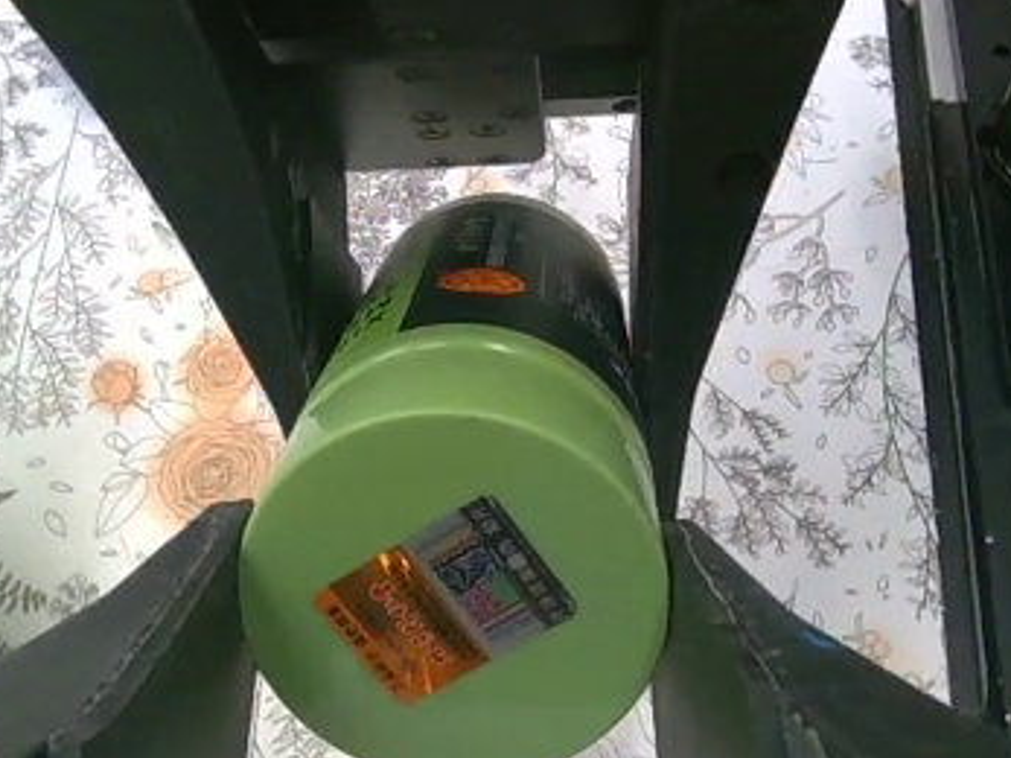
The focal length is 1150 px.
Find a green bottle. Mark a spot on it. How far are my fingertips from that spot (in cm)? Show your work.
Where the fingertips would meet: at (459, 539), depth: about 14.9 cm
Green bottle: at (450, 552), depth: about 12.6 cm
Forward = object depth - fingertip depth = 12.6 - 14.9 = -2.3 cm
Right of the fingertips: about -0.1 cm
Down from the fingertips: about -0.1 cm
Total distance = sqrt(forward^2 + right^2 + down^2) = sqrt((-2.3)^2 + (-0.1)^2 + (-0.1)^2) = 2.3 cm
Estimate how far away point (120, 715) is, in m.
0.08
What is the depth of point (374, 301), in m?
0.17
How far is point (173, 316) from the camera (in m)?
0.42
